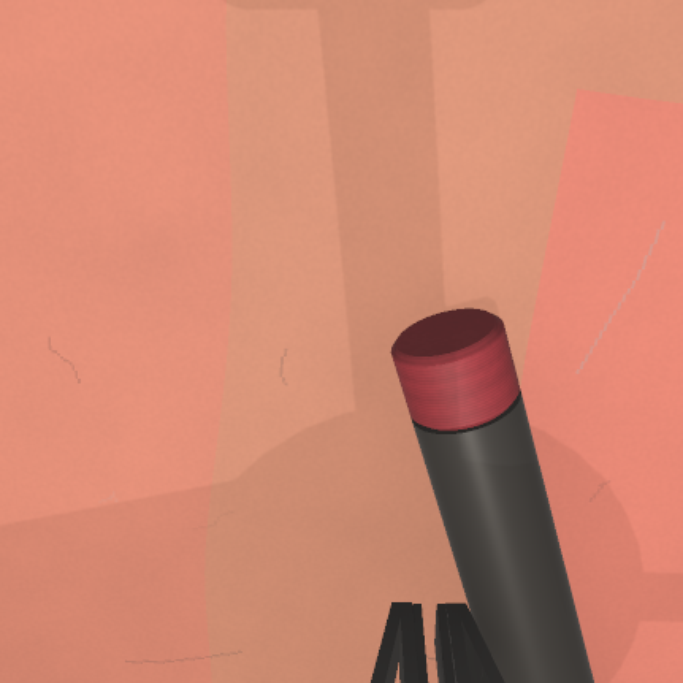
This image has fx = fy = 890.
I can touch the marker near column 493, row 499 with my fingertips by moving 1 cm to the right, 3 cm up and 1 cm back.
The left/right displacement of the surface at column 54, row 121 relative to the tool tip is 5 cm to the left.
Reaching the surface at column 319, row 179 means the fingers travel 2 cm to the left, 7 cm up and 1 cm forward.
